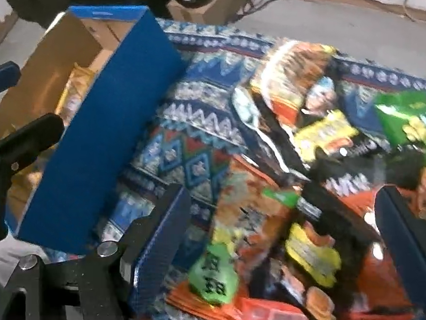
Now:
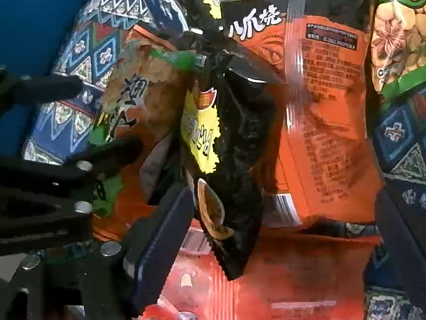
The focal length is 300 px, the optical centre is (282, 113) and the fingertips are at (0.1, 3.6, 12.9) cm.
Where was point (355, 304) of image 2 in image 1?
out of view
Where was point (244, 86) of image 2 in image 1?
[356, 240]
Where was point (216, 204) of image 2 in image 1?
[327, 302]
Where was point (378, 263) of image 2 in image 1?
out of view
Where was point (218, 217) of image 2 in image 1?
[328, 310]
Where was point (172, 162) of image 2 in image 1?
[268, 265]
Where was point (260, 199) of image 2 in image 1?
[350, 298]
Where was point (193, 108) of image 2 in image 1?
[308, 242]
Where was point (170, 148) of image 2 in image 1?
[268, 255]
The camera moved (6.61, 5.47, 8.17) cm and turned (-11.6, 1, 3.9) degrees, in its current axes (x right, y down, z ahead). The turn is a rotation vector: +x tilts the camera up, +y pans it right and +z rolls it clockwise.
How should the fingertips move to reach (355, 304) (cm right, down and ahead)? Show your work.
Same point in image 1: out of view, so can't triangulate
Estimated depth ≈ 14.2 cm
Right of the camera ≈ 4.1 cm
Down from the camera ≈ 10.9 cm
Offset = (right, down, depth) - fingertips = (4.1, 10.9, 14.2) - (0.1, 3.6, 12.9) = (4.0, 7.3, 1.3) cm
Between the fingers? no
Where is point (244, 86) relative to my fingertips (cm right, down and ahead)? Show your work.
Same point in image 1: (356, 240)
Lens distortion: too large to triangulate
Estimated depth ≈ 11.9 cm
Right of the camera = (x - centre x) × depth / focal length = (244 - 282) × 11.9 / 300 = -1.5 cm
Down from the camera = (y - centre y) × depth / focal length = (86 - 113) × 11.9 / 300 = -1.1 cm
Offset = (right, down, depth) - fingertips = (-1.5, -1.1, 11.9) - (0.1, 3.6, 12.9) = (-1.6, -4.7, -1.0) cm
Between the fingers? no
